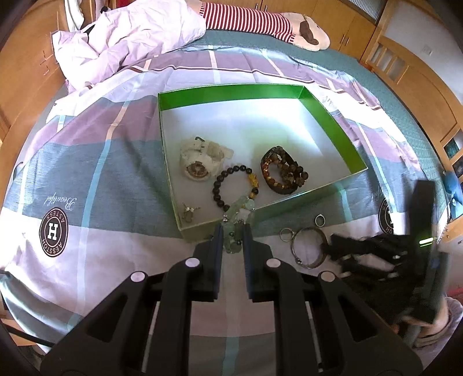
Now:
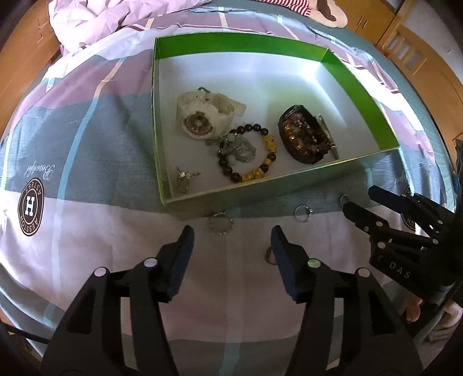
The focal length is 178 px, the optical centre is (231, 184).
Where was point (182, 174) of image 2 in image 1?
[187, 209]
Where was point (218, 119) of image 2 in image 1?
[212, 166]
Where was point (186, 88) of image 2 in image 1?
[185, 135]
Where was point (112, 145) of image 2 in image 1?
[128, 185]
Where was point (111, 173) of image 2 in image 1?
[130, 207]
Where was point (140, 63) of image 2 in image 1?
[143, 110]
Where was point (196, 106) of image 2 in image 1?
[195, 157]
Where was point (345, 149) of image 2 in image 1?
[320, 177]
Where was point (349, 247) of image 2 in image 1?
[326, 258]
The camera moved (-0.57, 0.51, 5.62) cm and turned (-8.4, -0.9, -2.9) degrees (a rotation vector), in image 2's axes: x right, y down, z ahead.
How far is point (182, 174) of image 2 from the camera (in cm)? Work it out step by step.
Same point in image 1: (187, 209)
Lens distortion: small
With the camera's turn undone = (187, 209) rotated by (8.4, 0.9, 2.9) degrees = (190, 181)
Disparity in x = 190 − 182 = 8 px, too small to triangulate
Depth ≈ 15.9 cm
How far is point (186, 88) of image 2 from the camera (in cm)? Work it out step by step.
Same point in image 1: (185, 135)
Lens distortion: too large to triangulate
Depth ≈ 20.8 cm
